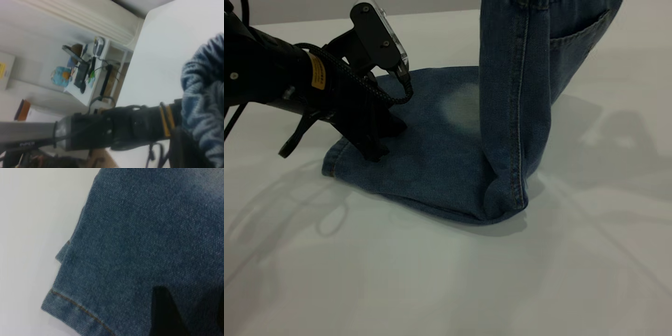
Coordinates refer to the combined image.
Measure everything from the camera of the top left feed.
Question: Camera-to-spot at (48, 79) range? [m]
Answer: 2.74 m.

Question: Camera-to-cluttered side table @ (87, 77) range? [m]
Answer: 1.85 m.

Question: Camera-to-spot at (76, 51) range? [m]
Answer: 2.44 m.

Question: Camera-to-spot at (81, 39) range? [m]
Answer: 2.36 m.

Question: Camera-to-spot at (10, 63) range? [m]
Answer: 2.50 m.

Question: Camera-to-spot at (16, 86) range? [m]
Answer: 2.64 m.

